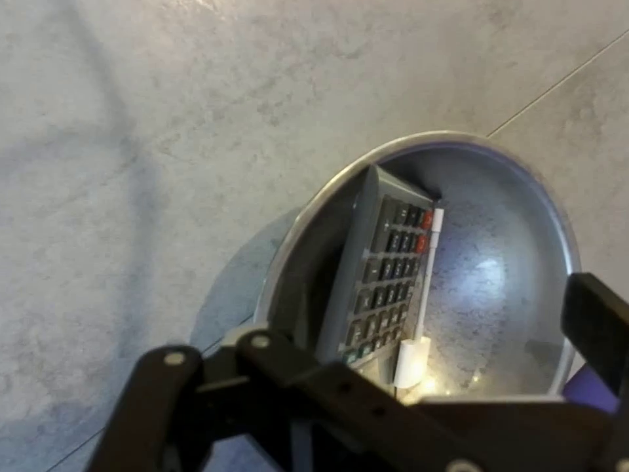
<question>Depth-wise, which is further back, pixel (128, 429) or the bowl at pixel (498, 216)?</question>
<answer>The bowl at pixel (498, 216) is further.</answer>
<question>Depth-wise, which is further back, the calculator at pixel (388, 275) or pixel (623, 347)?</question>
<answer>The calculator at pixel (388, 275) is further.</answer>
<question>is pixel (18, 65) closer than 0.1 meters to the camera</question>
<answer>no</answer>
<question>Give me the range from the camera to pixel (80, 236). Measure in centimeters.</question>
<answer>Pixel (80, 236) sits about 23.4 centimeters away.</answer>
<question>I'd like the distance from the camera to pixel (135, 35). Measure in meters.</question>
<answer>It's 0.234 meters away.</answer>
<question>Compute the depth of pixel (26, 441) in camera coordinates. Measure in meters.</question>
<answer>Its depth is about 0.236 meters.</answer>
